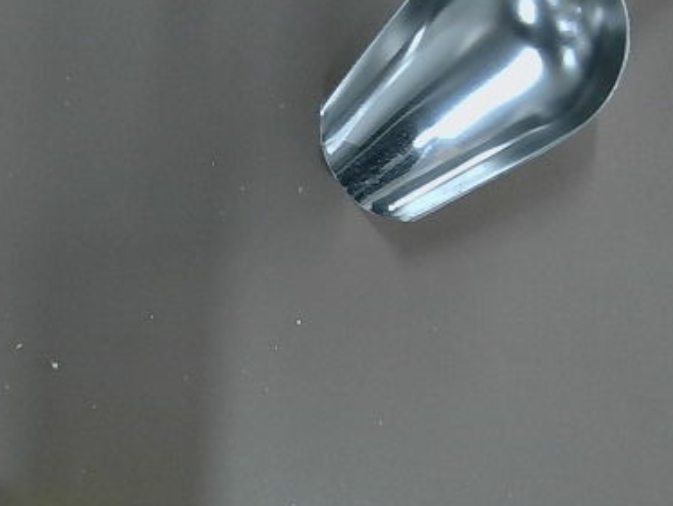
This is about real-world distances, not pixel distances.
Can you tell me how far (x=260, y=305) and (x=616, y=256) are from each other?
0.17 m

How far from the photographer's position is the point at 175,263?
39.7 centimetres

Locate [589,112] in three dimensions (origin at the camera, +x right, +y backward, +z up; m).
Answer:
(0.111, -0.366, 0.062)

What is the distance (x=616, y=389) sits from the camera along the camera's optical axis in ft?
1.30

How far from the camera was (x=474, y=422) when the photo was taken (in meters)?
0.39

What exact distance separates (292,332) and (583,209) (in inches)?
5.97

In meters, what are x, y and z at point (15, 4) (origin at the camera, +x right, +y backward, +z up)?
(-0.157, -0.404, 0.121)

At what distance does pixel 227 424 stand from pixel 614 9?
256mm

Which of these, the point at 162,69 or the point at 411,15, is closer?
the point at 411,15

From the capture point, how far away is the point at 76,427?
1.286 ft

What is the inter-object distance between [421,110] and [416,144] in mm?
16

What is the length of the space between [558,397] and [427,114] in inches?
5.79

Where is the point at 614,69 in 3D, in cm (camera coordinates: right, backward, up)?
(12.1, -36.4, 8.0)

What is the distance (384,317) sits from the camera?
1.302 feet

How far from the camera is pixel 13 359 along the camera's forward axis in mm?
393

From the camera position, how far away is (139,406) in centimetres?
39.3

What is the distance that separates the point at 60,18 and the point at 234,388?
0.650 feet

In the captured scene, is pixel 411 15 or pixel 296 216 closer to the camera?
pixel 411 15

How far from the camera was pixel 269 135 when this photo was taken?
0.40 meters

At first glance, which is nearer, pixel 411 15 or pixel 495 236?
pixel 411 15

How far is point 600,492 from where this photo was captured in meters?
0.39
